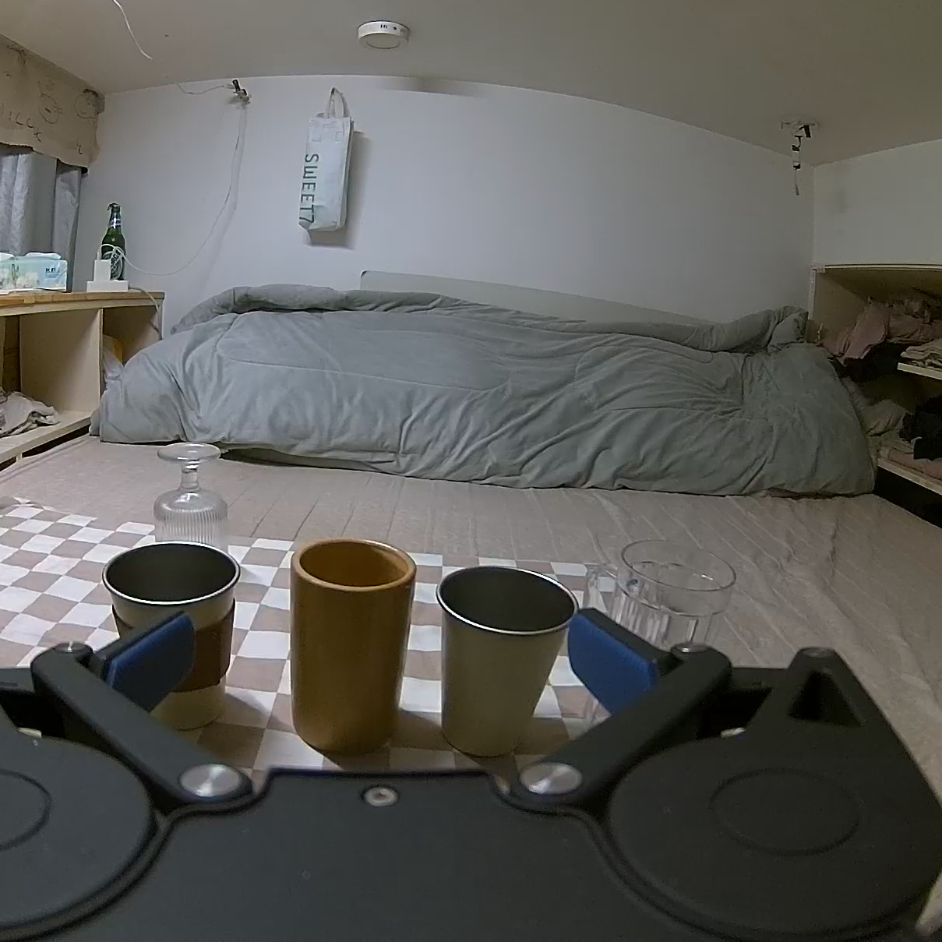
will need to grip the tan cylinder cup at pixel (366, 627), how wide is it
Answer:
~0.066 metres.
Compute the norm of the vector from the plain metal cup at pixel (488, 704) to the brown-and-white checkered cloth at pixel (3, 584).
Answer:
~0.450 metres.
